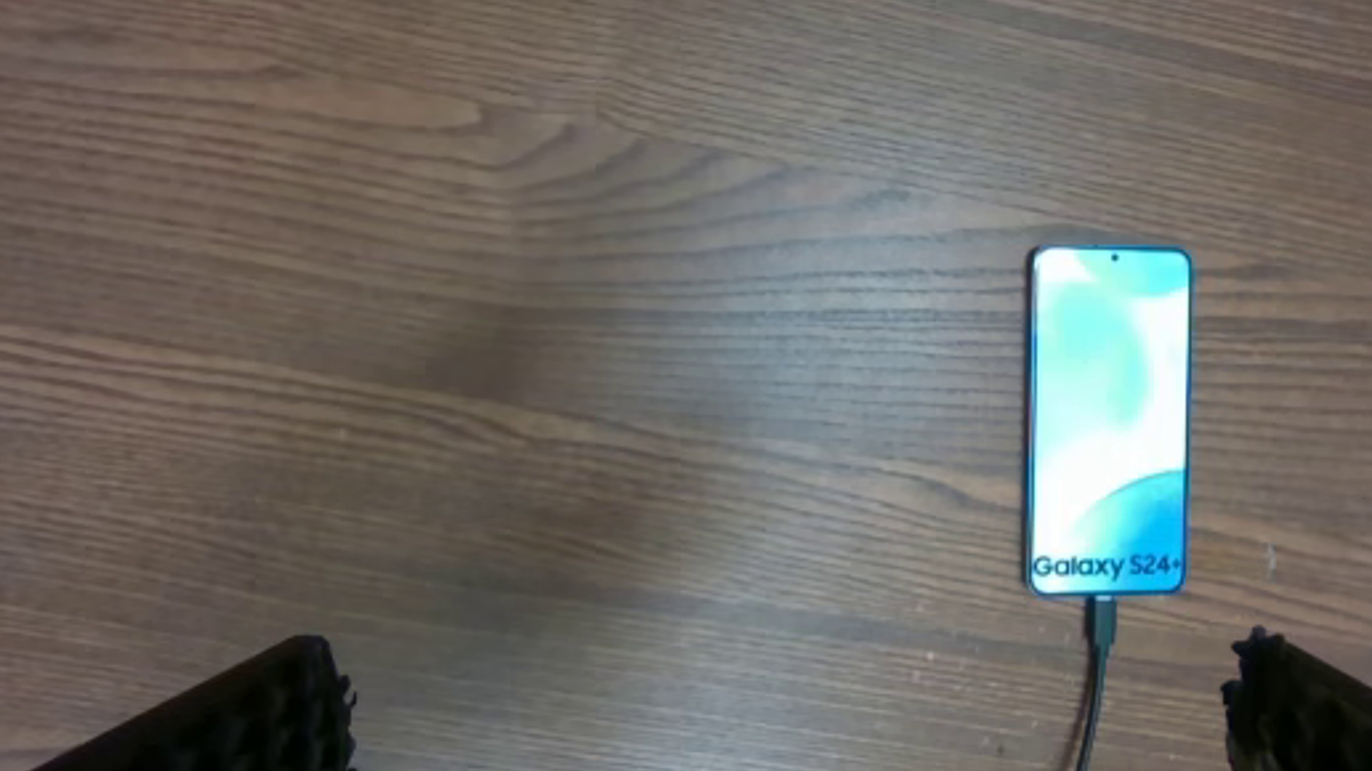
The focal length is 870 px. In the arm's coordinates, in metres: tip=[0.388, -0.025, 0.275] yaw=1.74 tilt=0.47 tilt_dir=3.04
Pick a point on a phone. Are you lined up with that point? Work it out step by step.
Phone: at (1112, 291)
Going straight down, the gripper lands at: (678, 456)
Offset right in the picture ≈ 0.192 m
Offset up in the picture ≈ 0.074 m
Picture right, in the arm's axes = (cos(yaw), sin(yaw)) = (cos(1.74), sin(1.74)) = (-0.168, 0.986)
Picture up, in the arm's axes = (-sin(yaw), cos(yaw)) = (-0.986, -0.168)
Move = offset right × picture right + offset up × picture up = 0.192 × (-0.168, 0.986) + 0.074 × (-0.986, -0.168) = (-0.105, 0.177) m
Target = tip + move = (0.388, -0.025) + (-0.105, 0.177) = (0.283, 0.152) m
Distance to move = √((-0.105)² + 0.177²) = 0.206 m
Lined up (within 0.02 m)? 0.206 ≥ 0.02, so no
